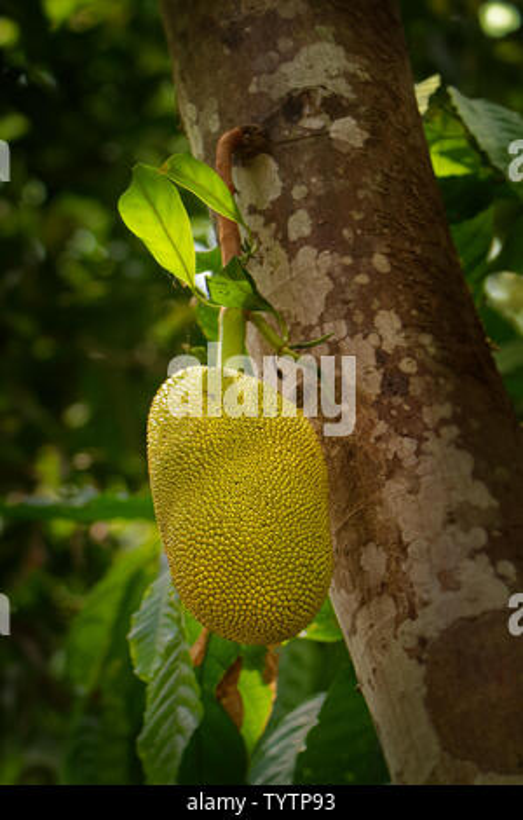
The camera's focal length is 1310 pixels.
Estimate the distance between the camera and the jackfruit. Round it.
4 feet.
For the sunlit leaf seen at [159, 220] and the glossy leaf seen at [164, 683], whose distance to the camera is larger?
Probably the glossy leaf.
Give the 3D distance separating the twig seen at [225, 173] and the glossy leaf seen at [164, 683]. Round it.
They're about 2 feet apart.
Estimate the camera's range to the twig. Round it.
I'd say 5 feet.
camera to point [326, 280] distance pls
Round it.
That's 5 feet.
